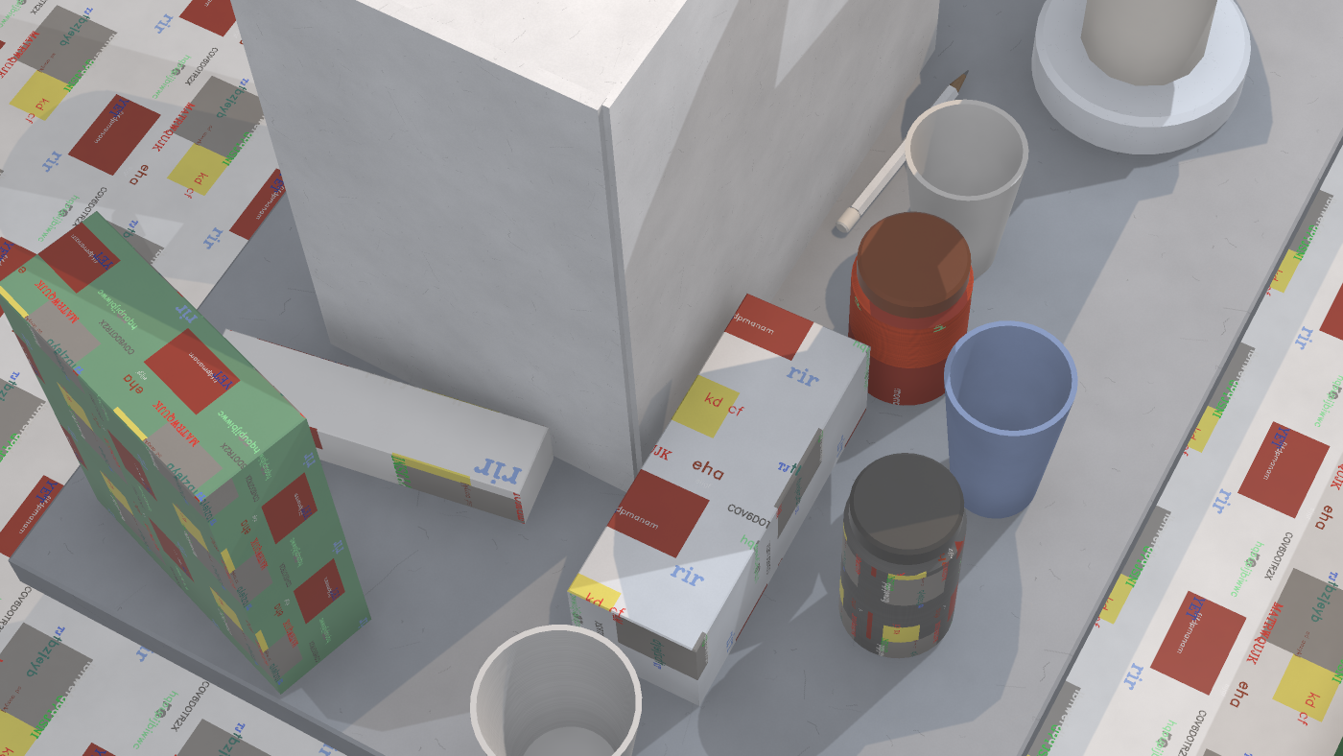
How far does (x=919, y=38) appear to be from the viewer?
146.8cm

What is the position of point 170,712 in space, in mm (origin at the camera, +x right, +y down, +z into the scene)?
(-416, 277, 2104)

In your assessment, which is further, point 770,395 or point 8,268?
point 8,268

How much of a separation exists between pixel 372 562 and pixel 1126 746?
2.974 ft

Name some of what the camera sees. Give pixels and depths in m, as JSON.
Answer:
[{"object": "box", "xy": [189, 449], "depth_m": 1.141}]

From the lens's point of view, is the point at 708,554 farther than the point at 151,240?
No

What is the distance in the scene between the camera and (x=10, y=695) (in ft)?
6.945

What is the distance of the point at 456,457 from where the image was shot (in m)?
1.342

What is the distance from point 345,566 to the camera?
1.273 metres

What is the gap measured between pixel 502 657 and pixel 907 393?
0.286m

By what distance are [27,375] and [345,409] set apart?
999 millimetres

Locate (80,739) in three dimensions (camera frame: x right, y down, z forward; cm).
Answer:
(-48.8, 29.8, 209.5)

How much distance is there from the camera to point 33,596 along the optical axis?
216.2 centimetres

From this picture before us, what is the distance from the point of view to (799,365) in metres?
1.325

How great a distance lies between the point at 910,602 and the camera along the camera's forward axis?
4.103ft

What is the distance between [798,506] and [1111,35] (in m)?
0.331

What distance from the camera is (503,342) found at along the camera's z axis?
1.299 metres
